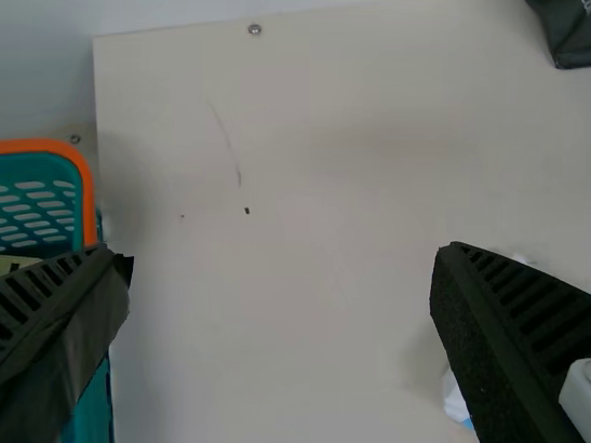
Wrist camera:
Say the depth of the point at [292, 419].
Looks like 0.327 m.
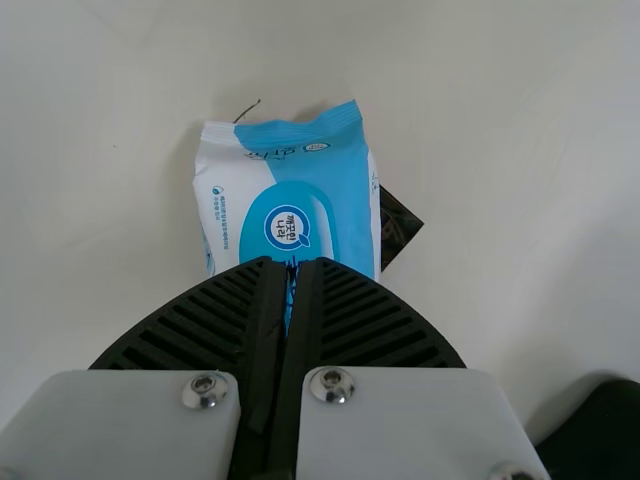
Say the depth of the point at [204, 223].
Looks like 0.168 m.
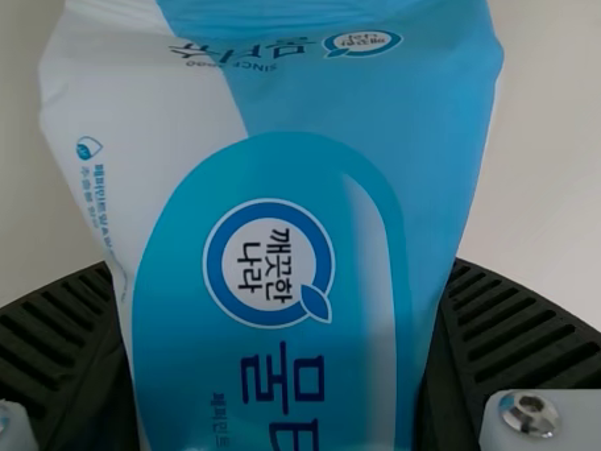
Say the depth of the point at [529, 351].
Looks like 0.084 m.
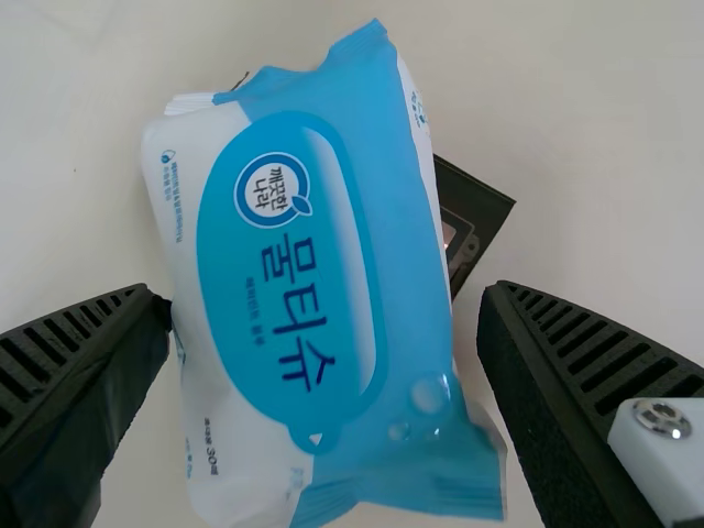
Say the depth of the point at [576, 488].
Looks like 0.066 m.
